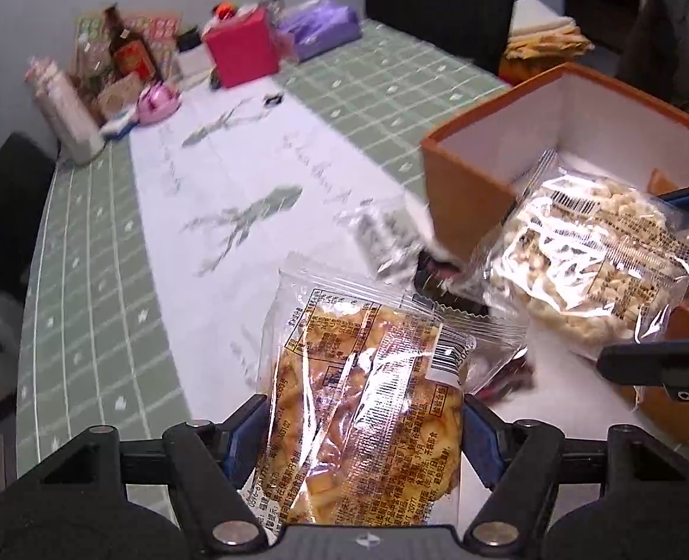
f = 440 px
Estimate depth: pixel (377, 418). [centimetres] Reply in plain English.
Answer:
That's 12.6cm.
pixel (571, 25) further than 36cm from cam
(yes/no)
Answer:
yes
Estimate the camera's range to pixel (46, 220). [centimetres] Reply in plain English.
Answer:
Close to 66.1cm.
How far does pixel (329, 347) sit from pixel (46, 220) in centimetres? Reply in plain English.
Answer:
approx 75.3cm
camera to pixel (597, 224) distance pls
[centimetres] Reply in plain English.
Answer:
Its depth is about 15.5cm.
